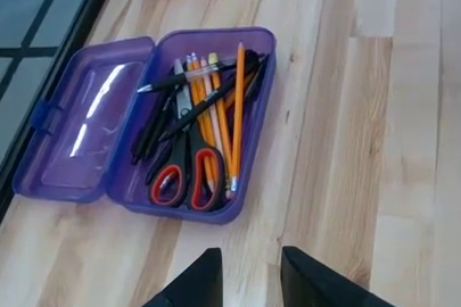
Query: Which way must the scissors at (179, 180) move to reach the purple supply box at (75, 167), left or right?
Result: Left.
Query: keeping the gripper still, which horizontal direction in the frame should the lid go to line up with it?
Result: Right.
Query: In the image, is the scissors down or up with respect to the lid?
Result: Down.
